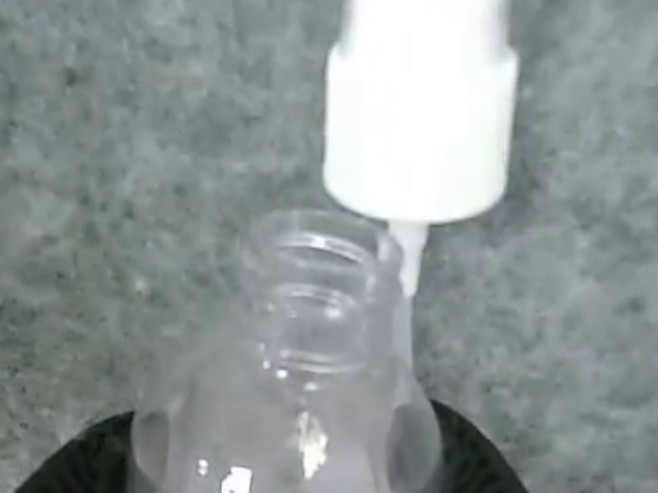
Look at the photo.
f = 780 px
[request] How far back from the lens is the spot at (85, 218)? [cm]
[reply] Approximately 12.3 centimetres.
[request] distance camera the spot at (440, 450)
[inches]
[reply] Approximately 4.4 inches.
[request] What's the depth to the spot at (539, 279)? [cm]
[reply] Approximately 11.5 centimetres.
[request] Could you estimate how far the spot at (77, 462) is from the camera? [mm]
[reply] Approximately 107 millimetres.
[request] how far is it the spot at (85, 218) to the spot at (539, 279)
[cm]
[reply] Approximately 7.0 centimetres.
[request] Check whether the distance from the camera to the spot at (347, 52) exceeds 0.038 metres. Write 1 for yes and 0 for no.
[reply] 1
